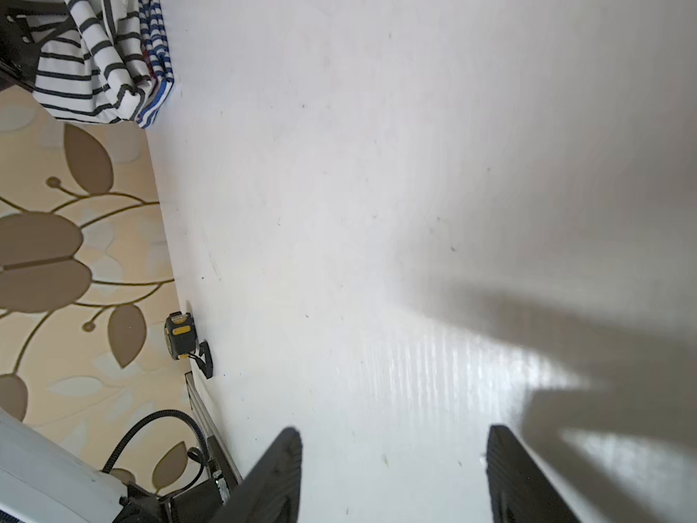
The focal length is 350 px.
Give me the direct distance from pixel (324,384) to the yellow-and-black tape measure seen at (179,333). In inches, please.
Roughly 17.0 inches.
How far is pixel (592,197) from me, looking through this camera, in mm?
Roughly 66 millimeters.
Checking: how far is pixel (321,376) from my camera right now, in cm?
Roughly 19.9 centimeters.
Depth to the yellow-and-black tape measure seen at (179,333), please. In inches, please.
Roughly 22.1 inches.
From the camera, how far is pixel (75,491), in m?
Roughly 0.442 meters.
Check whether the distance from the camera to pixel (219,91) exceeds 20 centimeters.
Yes.
